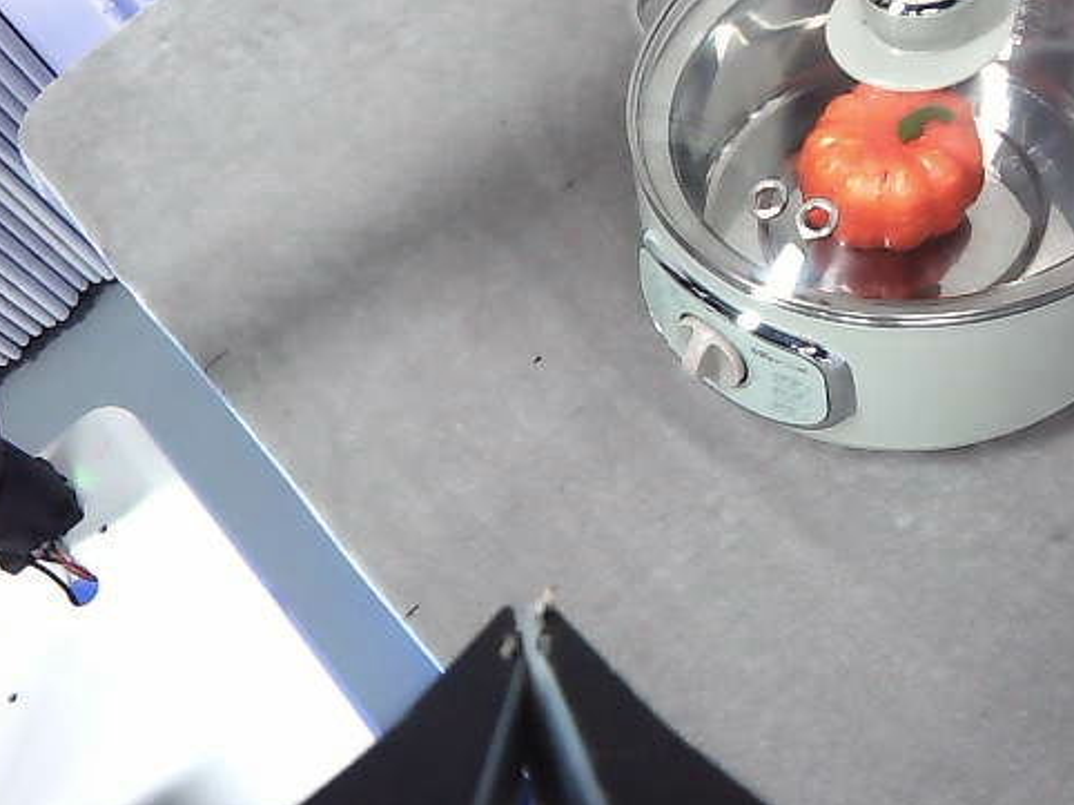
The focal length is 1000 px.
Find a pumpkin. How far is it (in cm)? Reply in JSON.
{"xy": [887, 163], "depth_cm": 44.2}
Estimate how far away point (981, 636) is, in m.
0.45
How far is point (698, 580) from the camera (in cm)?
49.6
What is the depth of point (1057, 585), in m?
0.45
